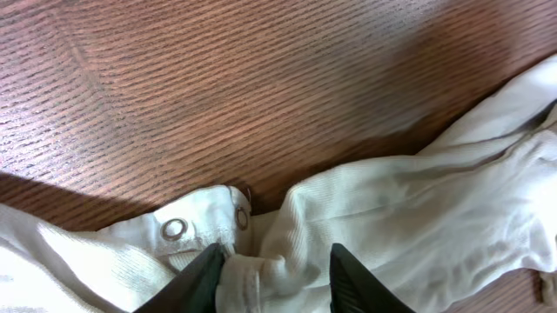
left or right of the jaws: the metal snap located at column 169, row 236 Left.
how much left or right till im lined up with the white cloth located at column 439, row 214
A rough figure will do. Right 3 in.
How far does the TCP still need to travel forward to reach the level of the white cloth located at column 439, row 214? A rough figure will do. 2 in.
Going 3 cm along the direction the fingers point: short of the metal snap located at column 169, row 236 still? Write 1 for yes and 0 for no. 0
